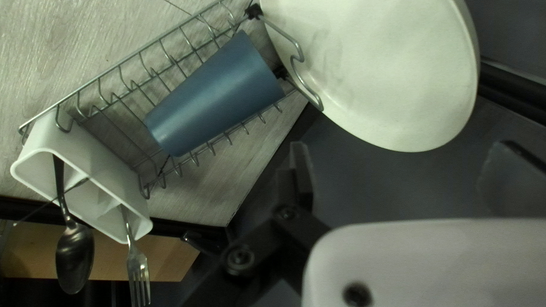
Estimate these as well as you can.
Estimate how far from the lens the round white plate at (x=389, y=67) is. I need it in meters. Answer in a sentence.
The distance between the lens and the round white plate at (x=389, y=67) is 0.304 m.
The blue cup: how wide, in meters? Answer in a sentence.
The blue cup is approximately 0.070 m in width.
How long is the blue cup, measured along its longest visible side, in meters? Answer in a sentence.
At full length, the blue cup measures close to 0.144 m.
